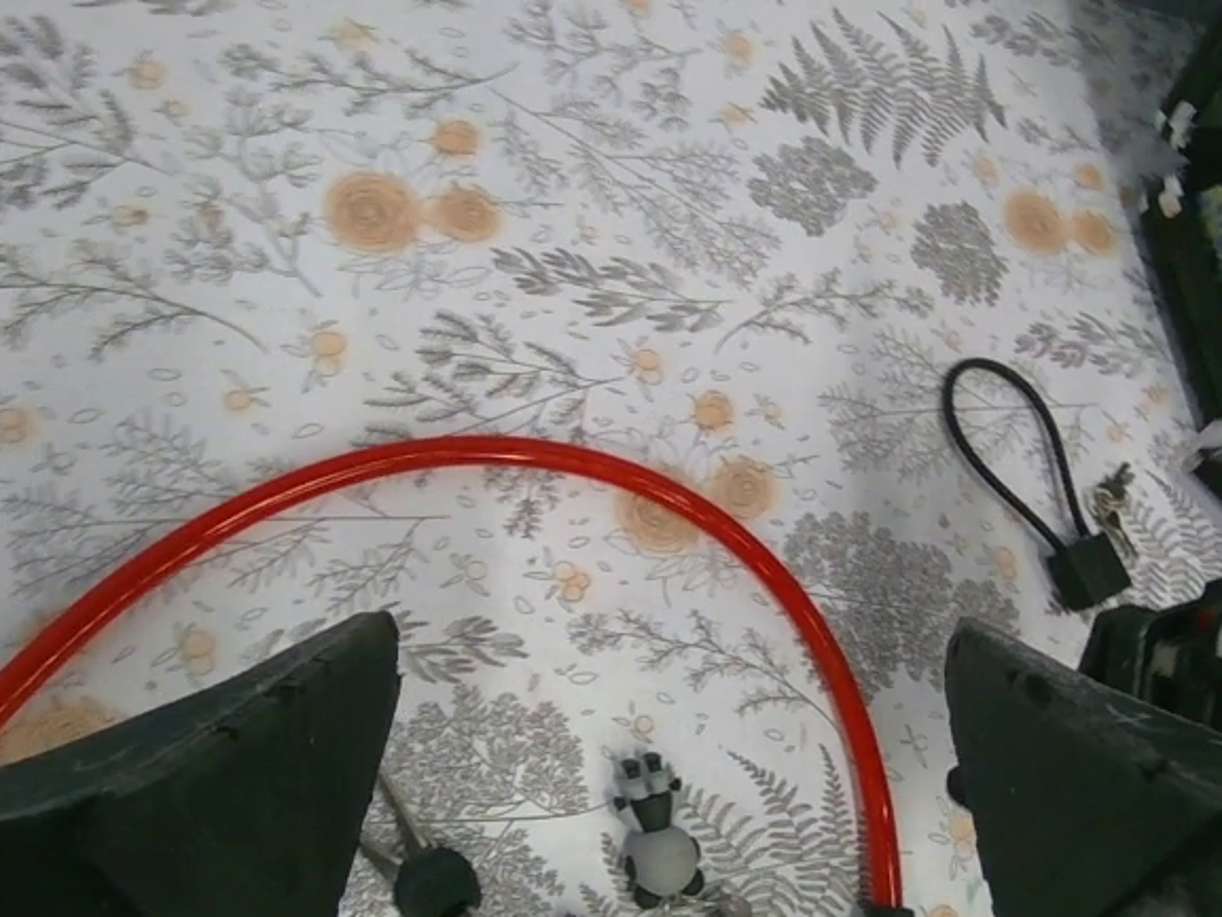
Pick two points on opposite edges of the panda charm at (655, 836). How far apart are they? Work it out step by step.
True size ≈ 5.5 cm
Opposite edges: (635, 758), (671, 895)
Size in the image = √((671 - 635)² + (895 - 758)²) = 142 px
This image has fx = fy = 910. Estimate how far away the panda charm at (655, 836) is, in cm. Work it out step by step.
Distance from the camera = focal length × true size / size in the image = 910 × 5.5 / 142 = 35.2 cm
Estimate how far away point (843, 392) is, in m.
0.450
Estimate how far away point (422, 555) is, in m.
0.371
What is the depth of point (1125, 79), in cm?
57.1
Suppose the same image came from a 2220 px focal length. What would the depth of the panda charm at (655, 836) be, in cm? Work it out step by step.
Distance from the camera = focal length × true size / size in the image = 2220 × 5.5 / 142 = 86.0 cm
